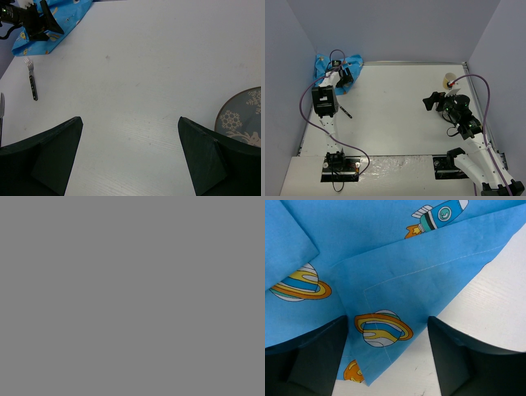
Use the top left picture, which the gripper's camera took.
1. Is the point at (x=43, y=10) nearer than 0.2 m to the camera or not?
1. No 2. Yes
1
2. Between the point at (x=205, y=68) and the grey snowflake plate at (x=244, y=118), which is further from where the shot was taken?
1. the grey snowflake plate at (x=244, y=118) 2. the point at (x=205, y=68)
2
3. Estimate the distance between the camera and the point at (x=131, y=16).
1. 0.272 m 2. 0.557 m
2
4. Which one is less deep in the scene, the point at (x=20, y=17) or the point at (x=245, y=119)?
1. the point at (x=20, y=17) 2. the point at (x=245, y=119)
2
